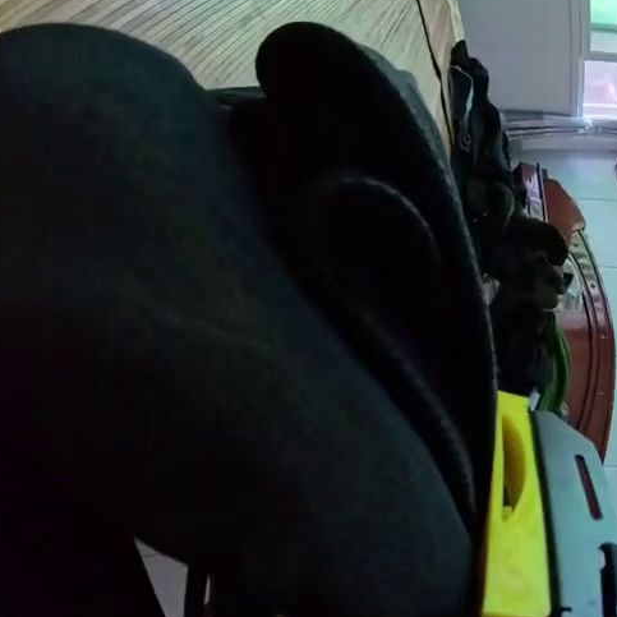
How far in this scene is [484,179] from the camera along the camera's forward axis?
1.530 metres

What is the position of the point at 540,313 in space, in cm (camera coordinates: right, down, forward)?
(113.2, -2.6, 153.3)

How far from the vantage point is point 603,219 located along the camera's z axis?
10.972ft

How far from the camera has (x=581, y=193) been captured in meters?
3.672

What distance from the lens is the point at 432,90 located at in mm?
1151

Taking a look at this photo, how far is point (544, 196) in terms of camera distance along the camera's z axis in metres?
3.617

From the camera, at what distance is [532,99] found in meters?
3.725

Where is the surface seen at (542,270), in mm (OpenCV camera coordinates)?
(929, -204, 1268)

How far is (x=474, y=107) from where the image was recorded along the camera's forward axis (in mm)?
1494

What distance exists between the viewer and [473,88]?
1.530 m

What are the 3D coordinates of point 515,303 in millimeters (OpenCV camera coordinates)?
(934, -62, 1472)

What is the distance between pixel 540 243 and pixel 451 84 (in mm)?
871

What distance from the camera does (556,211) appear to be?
350.1 centimetres

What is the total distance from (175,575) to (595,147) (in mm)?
6243
